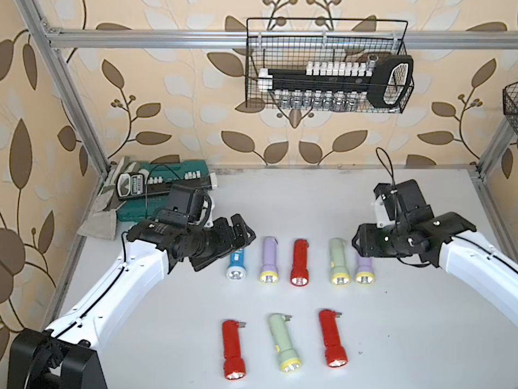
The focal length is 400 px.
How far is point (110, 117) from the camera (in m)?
1.119
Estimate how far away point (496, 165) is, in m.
1.218
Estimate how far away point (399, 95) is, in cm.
87.9
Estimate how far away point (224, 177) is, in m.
1.208
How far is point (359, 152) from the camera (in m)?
1.214
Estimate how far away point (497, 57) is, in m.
0.980
